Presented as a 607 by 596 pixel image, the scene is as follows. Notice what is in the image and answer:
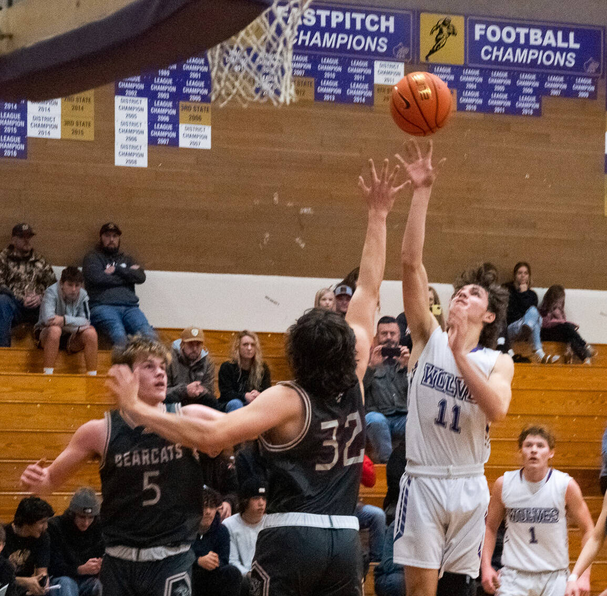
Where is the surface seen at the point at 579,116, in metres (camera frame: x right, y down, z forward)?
(3.83, -2.52, 25.06)

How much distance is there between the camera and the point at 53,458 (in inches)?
642

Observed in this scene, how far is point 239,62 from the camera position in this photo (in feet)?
73.2

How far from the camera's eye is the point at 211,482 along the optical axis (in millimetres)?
8883

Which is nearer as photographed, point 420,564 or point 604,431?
point 420,564

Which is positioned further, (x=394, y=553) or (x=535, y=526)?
(x=535, y=526)

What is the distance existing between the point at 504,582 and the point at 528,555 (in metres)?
0.25

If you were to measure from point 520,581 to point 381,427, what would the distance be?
127 inches

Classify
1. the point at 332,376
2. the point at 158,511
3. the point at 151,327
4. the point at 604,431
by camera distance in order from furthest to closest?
the point at 151,327 > the point at 604,431 > the point at 158,511 > the point at 332,376

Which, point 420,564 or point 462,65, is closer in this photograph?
point 420,564

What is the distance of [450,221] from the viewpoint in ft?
79.4

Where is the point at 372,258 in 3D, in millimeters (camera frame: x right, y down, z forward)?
(312, -178, 8187)

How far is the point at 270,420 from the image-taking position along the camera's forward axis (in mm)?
6590

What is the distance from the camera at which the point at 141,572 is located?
7.98m

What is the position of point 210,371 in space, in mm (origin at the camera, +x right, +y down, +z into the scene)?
(-914, 723, 17766)

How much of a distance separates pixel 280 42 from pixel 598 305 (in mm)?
5747

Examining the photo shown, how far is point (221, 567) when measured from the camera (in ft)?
41.8

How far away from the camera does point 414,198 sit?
30.5 ft

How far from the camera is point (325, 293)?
712 inches

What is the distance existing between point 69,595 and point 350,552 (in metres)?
5.76

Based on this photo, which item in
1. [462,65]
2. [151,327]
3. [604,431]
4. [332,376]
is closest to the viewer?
[332,376]

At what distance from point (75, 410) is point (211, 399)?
135cm

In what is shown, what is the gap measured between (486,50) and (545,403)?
22.1 ft
